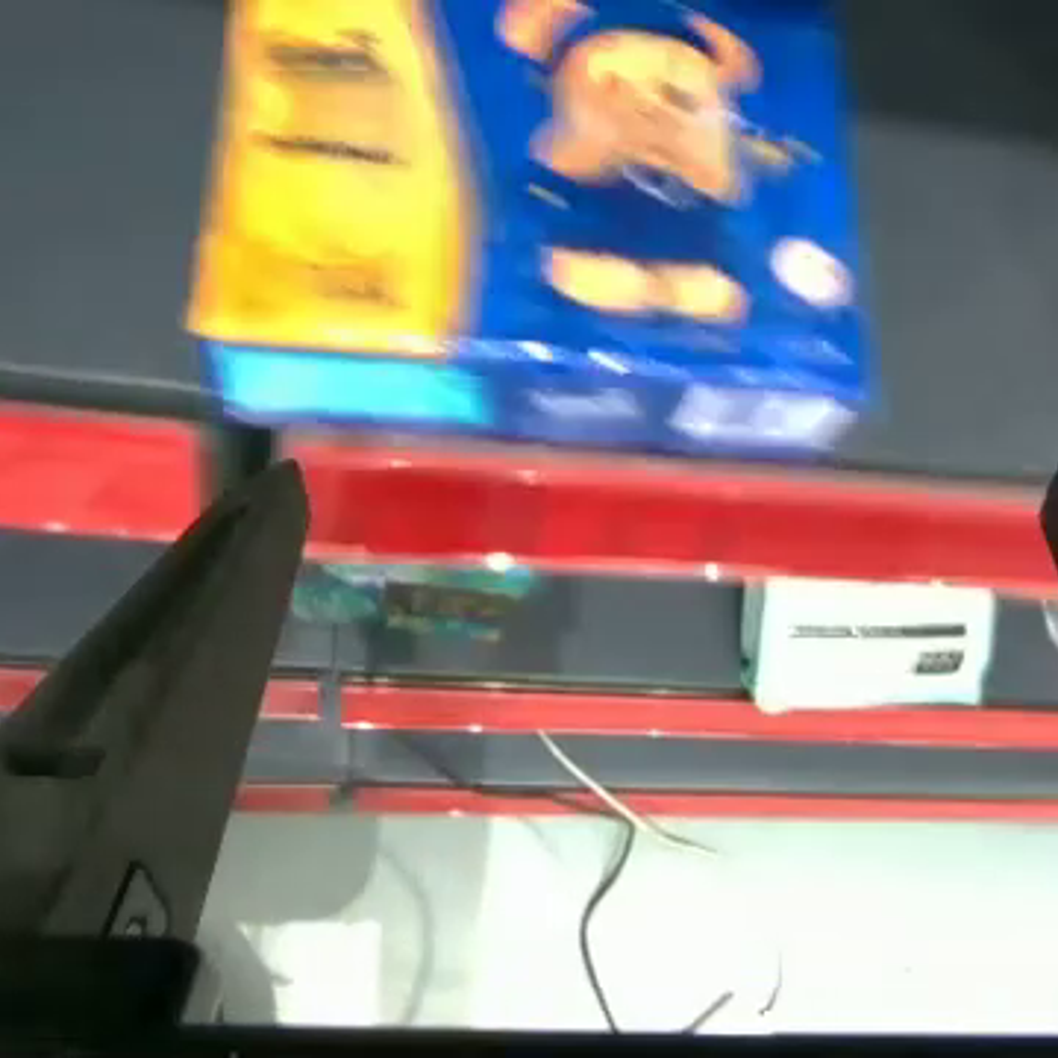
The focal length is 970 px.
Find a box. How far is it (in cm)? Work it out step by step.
Position in the image: (530, 251)
Endpoints: (204, 227), (853, 227)
Apparent size = 853 - 204 = 649 px
Physical size ≈ 14.8 cm
Depth = focal length · physical size / apparent size = 970 · 14.8 / 649 = 22.1 cm
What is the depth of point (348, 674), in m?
0.63
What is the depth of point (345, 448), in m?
0.25
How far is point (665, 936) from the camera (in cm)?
101.1
